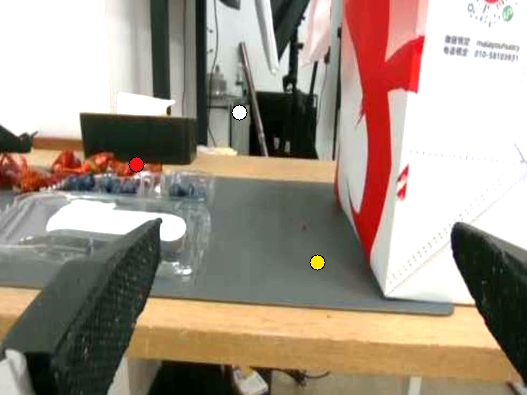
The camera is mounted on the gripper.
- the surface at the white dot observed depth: 87.6 inches
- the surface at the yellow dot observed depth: 13.4 inches
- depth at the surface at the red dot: 23.6 inches
